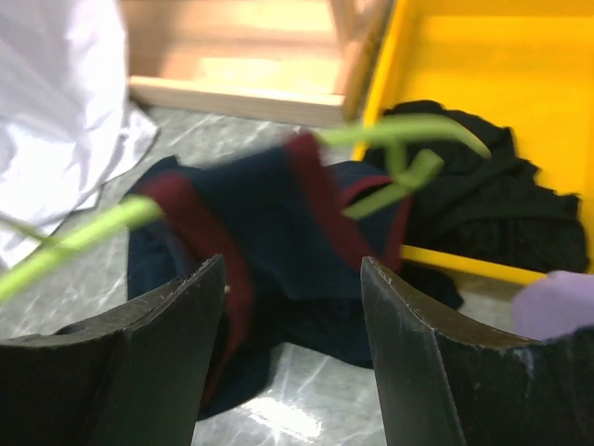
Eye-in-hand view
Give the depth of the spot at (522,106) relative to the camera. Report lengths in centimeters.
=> About 41.8 centimeters.
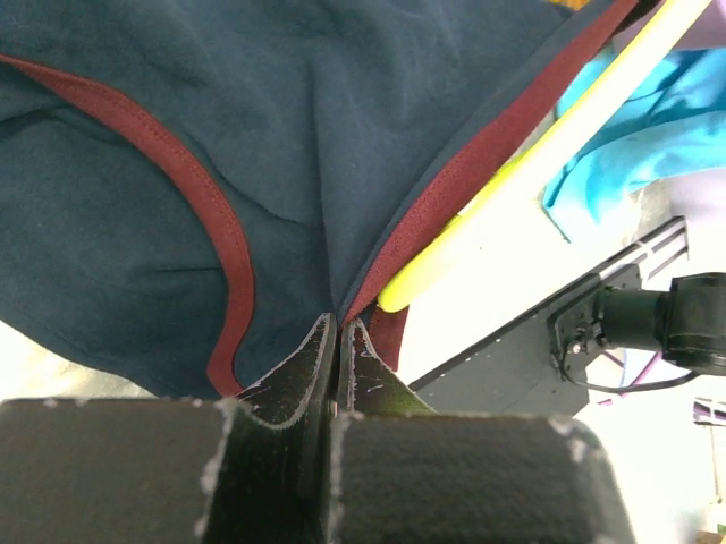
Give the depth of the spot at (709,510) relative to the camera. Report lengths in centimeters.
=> About 71.1 centimeters.
